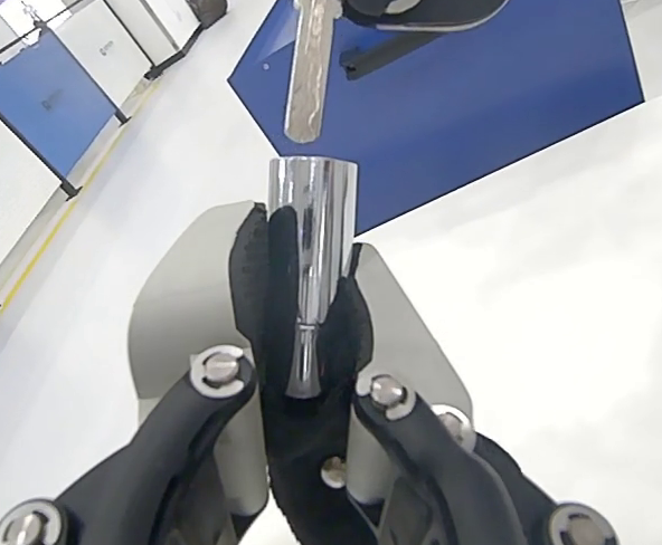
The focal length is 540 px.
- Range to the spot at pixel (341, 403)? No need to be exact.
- 11 centimeters
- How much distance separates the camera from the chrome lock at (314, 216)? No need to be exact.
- 11 centimeters
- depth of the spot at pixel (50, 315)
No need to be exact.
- 270 centimeters
